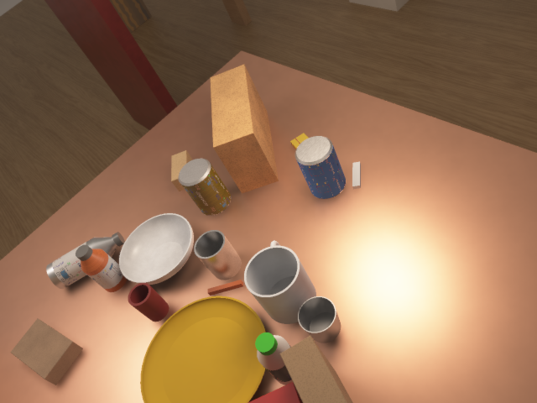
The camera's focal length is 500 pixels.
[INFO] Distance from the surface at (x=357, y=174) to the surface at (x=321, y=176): 3.7 inches
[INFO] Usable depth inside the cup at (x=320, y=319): 1.8 inches
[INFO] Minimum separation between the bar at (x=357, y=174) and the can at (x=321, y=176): 0.6 inches
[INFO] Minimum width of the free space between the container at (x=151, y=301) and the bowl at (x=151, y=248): 0.6 inches
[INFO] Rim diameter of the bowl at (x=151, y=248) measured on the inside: 6.3 inches
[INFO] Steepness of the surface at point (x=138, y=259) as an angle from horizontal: 33°
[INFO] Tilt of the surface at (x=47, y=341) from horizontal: 0°
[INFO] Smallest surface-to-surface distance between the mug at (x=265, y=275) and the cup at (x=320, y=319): 0.3 inches
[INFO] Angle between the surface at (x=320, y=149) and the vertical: 90°
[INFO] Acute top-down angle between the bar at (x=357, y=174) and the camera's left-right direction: 83°
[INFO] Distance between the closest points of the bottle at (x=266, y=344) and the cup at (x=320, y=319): 1.3 inches
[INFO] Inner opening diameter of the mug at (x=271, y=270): 3.5 inches
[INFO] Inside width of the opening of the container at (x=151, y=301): 1.5 inches
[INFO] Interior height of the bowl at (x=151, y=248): 1.7 inches
